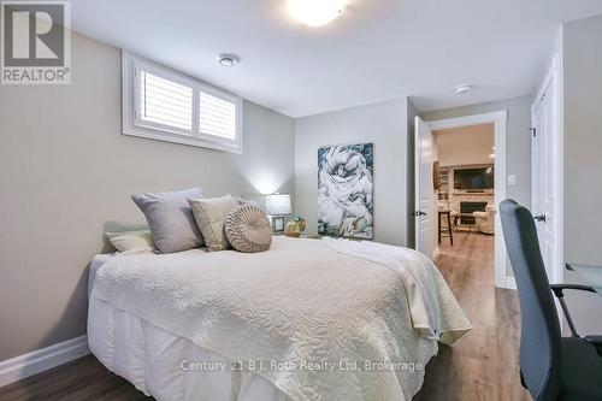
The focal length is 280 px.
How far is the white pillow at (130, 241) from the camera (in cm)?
204.1
